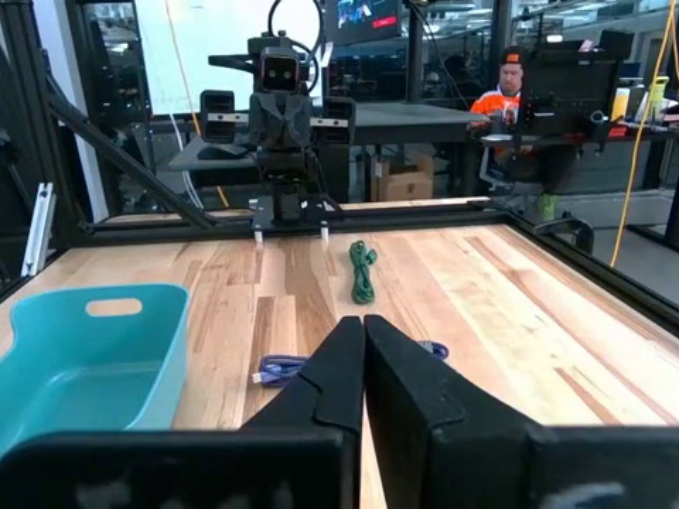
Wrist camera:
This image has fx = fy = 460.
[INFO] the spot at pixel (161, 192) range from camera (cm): 70
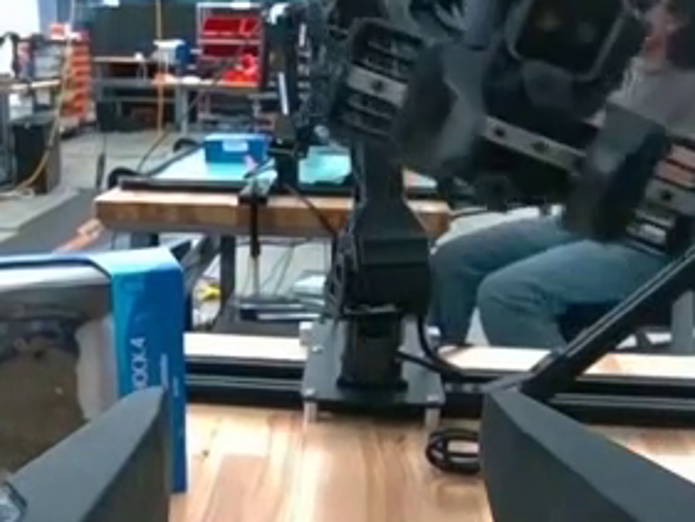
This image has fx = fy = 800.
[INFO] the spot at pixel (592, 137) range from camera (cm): 39
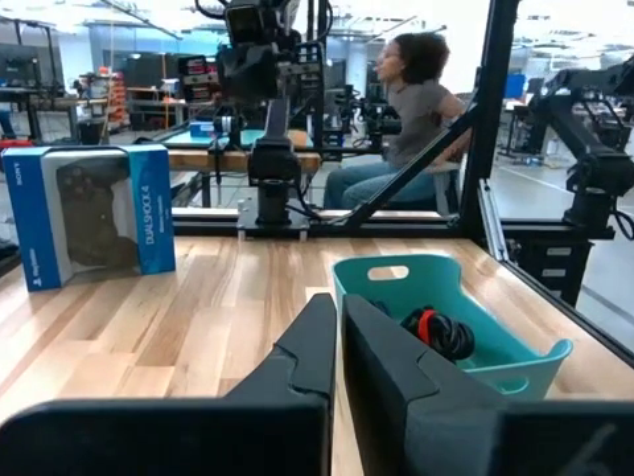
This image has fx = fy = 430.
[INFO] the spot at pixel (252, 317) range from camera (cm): 48
